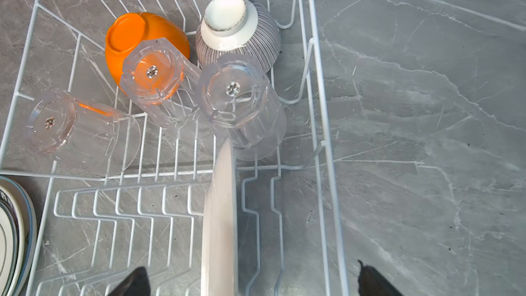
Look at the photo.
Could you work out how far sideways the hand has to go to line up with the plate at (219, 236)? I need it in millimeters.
Left 18 mm
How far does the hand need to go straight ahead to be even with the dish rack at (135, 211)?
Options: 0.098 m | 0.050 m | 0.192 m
0.192 m
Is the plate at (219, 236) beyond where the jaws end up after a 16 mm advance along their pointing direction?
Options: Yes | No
Yes
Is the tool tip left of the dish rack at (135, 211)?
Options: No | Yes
No
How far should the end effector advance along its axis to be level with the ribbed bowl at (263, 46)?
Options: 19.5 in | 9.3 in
9.3 in
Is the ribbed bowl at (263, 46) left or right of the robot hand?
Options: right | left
right
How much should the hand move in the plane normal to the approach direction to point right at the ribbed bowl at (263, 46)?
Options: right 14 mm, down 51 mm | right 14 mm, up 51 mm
right 14 mm, up 51 mm
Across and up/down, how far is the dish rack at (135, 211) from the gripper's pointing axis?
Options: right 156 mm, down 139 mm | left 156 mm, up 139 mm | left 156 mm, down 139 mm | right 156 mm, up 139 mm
left 156 mm, down 139 mm
